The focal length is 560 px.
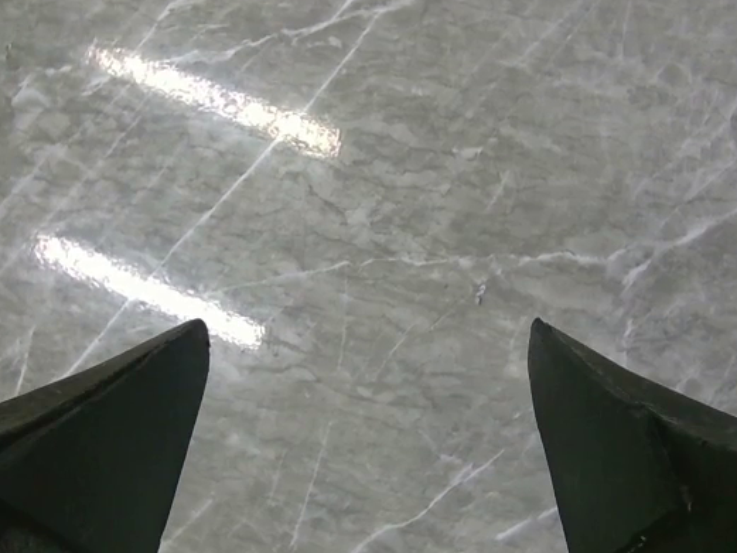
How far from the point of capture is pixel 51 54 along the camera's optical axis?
355 mm

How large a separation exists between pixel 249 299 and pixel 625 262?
0.231 metres

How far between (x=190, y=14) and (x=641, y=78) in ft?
0.905

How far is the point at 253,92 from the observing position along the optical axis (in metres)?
0.343

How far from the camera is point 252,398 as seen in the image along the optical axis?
1.175 feet

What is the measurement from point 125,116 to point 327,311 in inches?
7.01

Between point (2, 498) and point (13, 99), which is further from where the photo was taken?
point (13, 99)

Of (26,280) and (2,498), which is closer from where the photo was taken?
(2,498)

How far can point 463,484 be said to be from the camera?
34.8 cm

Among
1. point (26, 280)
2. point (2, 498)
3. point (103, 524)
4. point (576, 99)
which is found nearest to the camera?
point (2, 498)

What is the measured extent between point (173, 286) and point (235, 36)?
0.161m

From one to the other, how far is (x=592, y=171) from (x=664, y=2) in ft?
0.347

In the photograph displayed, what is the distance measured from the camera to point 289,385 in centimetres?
35.5

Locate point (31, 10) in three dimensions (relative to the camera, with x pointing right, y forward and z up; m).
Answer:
(-0.215, 0.354, 0.169)

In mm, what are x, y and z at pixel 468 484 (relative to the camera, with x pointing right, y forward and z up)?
(63, 348, -130)

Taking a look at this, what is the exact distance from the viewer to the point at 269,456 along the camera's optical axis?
0.360m

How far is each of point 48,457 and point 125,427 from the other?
23 mm

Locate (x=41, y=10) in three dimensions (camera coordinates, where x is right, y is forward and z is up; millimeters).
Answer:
(-208, 353, 169)

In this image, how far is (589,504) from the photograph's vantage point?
4.06 inches

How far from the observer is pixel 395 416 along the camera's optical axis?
0.349 meters

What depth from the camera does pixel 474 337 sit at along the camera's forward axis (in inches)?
13.39

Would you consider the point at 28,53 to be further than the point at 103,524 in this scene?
Yes

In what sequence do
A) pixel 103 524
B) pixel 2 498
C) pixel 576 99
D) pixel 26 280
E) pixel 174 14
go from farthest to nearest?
pixel 26 280 → pixel 174 14 → pixel 576 99 → pixel 103 524 → pixel 2 498
